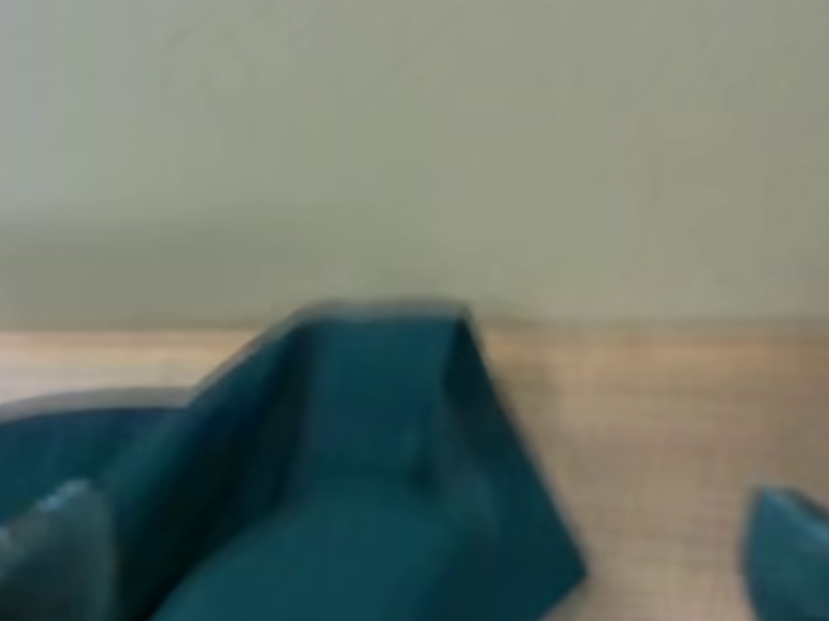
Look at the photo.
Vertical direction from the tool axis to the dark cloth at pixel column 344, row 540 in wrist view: down
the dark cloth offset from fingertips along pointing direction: 128 mm
